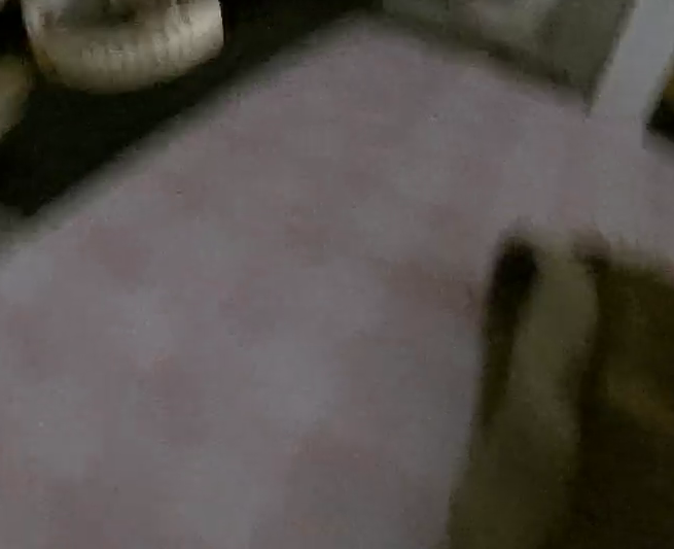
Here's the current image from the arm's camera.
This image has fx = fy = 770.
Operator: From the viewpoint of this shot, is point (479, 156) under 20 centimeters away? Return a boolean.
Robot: False
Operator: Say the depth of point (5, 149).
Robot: 30.5 centimeters
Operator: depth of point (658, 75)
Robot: 46.8 centimeters
